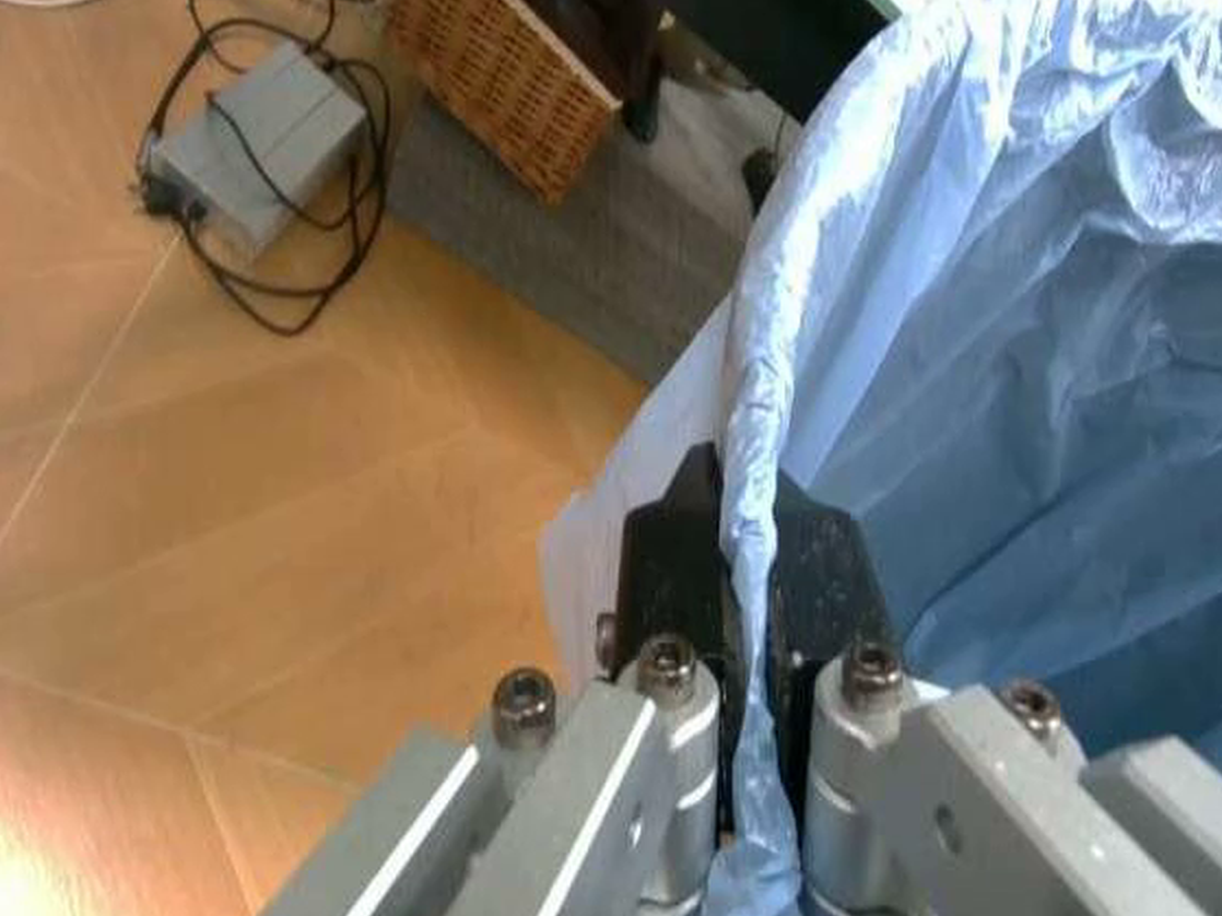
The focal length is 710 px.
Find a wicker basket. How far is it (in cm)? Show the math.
Position in the image: (484, 53)
Edge pixels: (453, 112), (542, 22)
Size in the image = √((542 − 453)² + (112 − 22)²) = 127 px
Physical size ≈ 17.1 cm
Depth = focal length × physical size / size in the image = 710 × 17.1 / 127 = 95.6 cm
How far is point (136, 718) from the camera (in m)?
0.66
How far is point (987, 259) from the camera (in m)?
0.16
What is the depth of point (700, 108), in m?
1.36
